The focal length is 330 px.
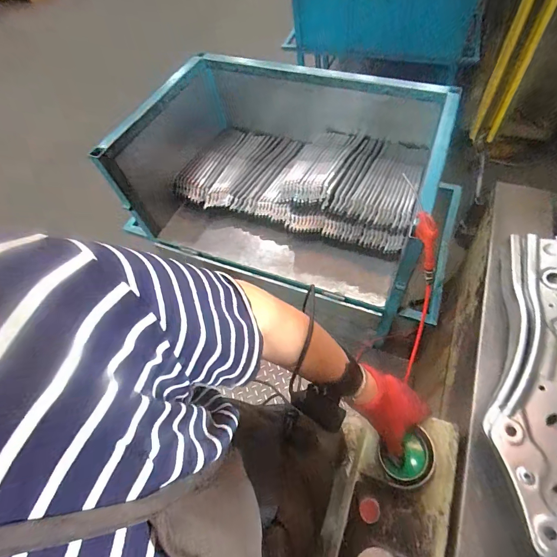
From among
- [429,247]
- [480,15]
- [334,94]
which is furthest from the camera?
[480,15]

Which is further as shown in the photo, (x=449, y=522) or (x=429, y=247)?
(x=429, y=247)

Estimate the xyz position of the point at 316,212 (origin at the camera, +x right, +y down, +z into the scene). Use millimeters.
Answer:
(135, -235, 1136)

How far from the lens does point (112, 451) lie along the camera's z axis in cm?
16.2

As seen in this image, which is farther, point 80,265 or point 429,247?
point 429,247

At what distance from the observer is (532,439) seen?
1.289 ft

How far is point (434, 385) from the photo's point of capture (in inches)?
34.42

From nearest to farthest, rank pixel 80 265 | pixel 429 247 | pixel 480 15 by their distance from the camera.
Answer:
pixel 80 265
pixel 429 247
pixel 480 15

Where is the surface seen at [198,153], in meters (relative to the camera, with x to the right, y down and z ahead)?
(-0.343, -0.551, 1.453)

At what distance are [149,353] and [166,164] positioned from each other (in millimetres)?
1211

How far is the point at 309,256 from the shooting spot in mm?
1222

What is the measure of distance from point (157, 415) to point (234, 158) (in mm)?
1361

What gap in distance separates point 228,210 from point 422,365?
2.905 feet

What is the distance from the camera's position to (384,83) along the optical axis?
3.643 ft

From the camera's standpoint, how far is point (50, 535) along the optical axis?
0.14 meters

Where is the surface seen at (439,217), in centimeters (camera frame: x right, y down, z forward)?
(68.7, -26.5, 134.5)

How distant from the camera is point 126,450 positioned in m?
0.17

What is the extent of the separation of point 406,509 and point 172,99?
1361 mm

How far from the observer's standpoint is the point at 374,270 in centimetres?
113.3

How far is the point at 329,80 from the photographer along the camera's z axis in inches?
45.74

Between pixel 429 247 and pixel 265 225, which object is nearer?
pixel 429 247

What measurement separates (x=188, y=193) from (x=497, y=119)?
106.6cm

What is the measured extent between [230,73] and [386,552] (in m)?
1.46
